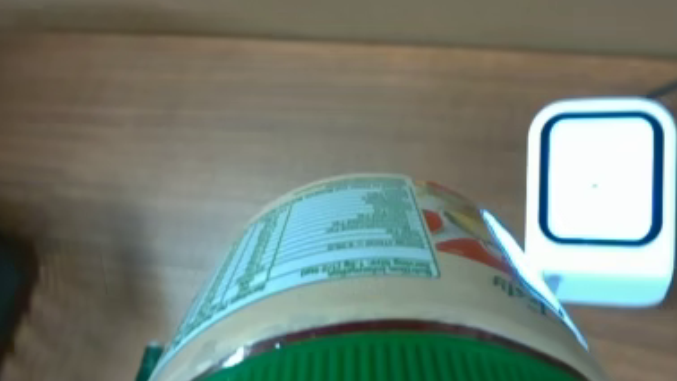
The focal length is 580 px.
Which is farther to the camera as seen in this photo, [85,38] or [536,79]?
[85,38]

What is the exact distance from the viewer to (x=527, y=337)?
2.83 inches

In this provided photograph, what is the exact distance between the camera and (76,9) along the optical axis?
2.242ft

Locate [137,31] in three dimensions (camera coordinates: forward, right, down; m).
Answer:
(0.682, -0.226, -0.180)

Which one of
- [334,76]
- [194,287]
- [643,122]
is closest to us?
[643,122]

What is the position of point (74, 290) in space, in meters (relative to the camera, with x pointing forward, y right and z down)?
(0.562, -0.248, 0.095)

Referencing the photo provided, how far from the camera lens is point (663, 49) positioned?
1.456 ft

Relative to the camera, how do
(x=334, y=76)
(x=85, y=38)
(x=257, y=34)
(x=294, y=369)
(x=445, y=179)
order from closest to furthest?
1. (x=294, y=369)
2. (x=445, y=179)
3. (x=334, y=76)
4. (x=257, y=34)
5. (x=85, y=38)

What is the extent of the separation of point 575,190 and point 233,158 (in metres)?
0.321

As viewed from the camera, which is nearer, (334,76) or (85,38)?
(334,76)

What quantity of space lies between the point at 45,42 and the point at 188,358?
761 millimetres

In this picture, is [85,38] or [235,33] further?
[85,38]

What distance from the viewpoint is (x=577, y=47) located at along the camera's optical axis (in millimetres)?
476

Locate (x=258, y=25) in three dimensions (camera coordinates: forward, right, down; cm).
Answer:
(59.8, -7.9, -16.5)

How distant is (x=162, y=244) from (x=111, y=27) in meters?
0.300

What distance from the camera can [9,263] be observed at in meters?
0.580

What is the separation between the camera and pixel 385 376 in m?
0.063

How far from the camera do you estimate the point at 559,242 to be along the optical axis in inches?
14.10

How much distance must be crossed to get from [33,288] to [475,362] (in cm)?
60.7

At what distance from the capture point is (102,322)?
0.535 m

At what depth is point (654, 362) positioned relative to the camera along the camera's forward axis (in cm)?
36.6

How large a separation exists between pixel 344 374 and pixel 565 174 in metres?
0.333

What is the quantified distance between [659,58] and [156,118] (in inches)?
18.67
